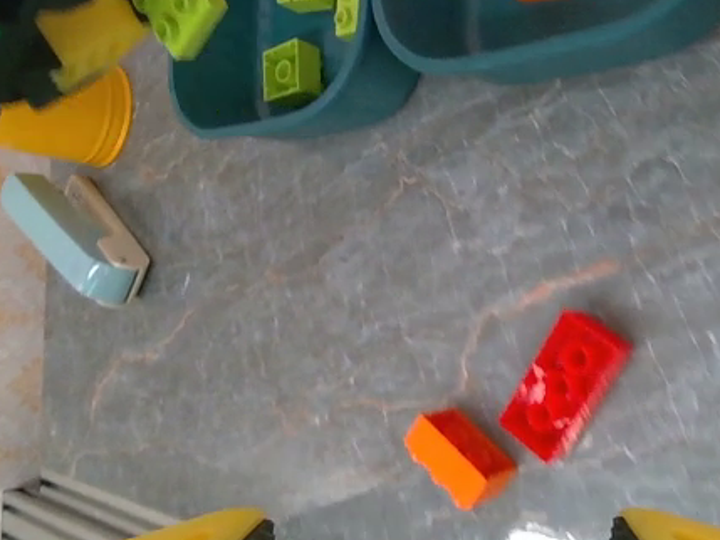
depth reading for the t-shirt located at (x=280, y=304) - t-shirt not found
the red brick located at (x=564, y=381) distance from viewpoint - 285 millimetres
